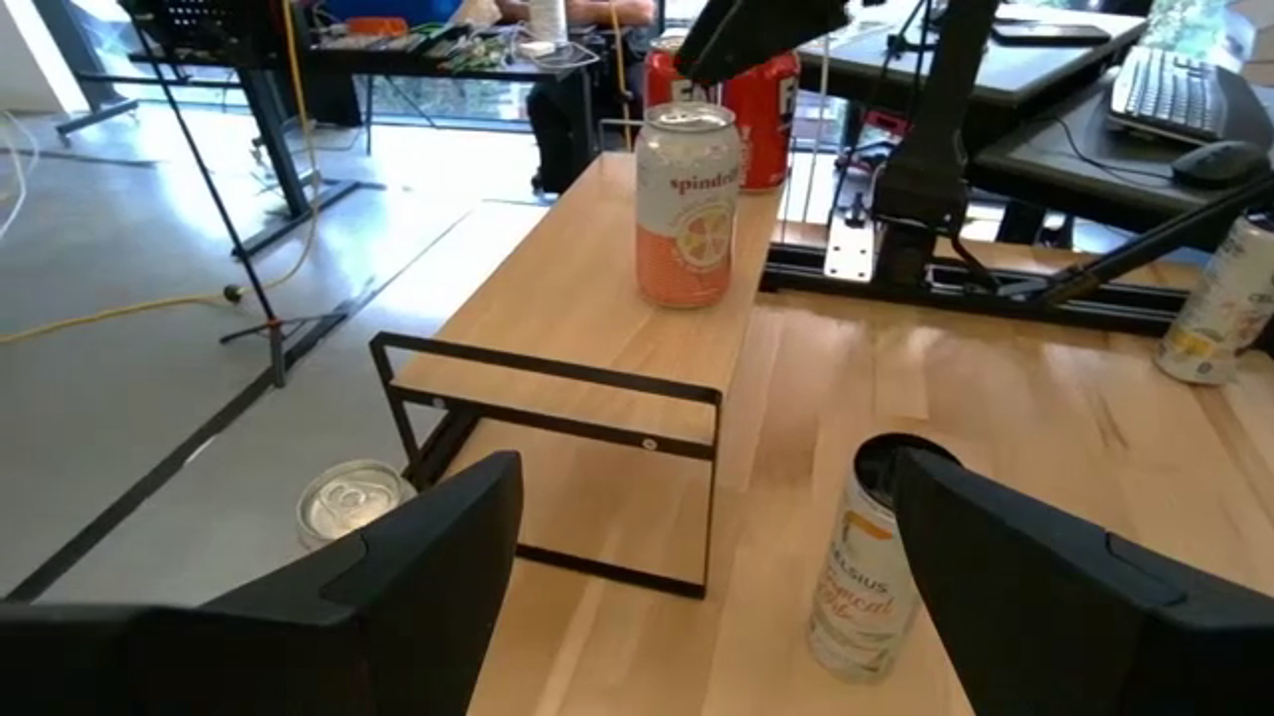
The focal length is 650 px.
### How wide does the hand have to open to take the can seen at 687,140?
2.4 inches

### How long is the can seen at 687,140 in actual size?
5.0 inches

